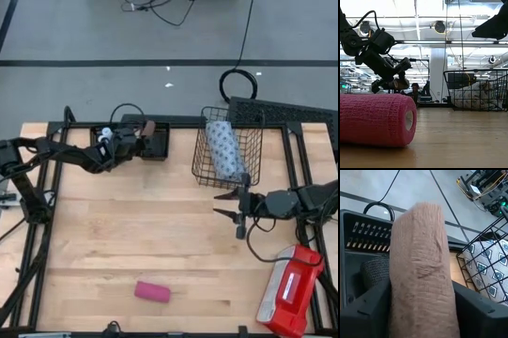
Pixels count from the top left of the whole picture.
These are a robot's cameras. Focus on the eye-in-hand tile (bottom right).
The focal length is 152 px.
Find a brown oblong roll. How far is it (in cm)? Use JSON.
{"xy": [421, 263], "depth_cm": 8.0}
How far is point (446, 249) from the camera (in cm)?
8.6
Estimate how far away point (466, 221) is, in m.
2.790
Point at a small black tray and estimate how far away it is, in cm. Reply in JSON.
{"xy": [351, 277], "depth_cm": 17.0}
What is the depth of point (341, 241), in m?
0.131
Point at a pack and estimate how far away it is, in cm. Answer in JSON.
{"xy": [503, 275], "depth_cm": 25.7}
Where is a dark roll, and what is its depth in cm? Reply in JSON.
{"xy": [375, 271], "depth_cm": 16.7}
